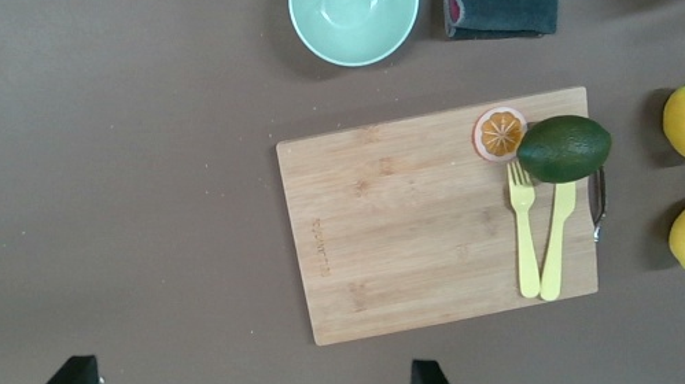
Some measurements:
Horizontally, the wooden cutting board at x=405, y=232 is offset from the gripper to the right.
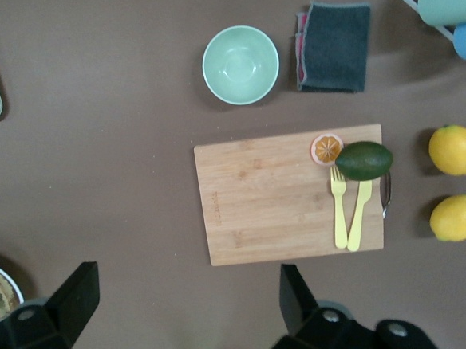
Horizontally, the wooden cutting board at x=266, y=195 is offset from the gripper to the right.
